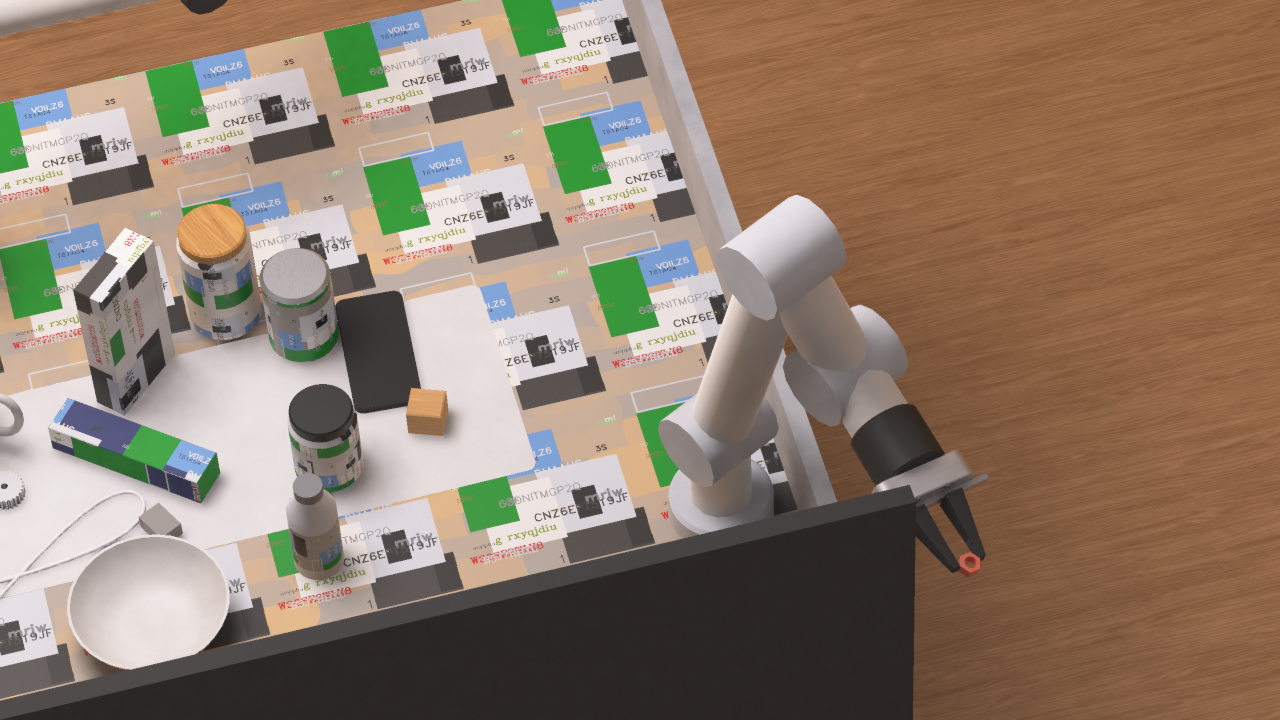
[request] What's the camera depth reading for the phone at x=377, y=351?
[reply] 514 cm from the camera.
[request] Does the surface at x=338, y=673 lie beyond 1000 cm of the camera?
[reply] No
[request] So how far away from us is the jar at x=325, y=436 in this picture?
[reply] The jar at x=325, y=436 sits about 496 cm away.
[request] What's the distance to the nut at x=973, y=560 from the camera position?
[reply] Depth: 462 cm.
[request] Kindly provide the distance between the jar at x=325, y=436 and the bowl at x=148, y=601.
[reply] I get 25 cm.
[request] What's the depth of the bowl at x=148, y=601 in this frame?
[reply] Around 497 cm.
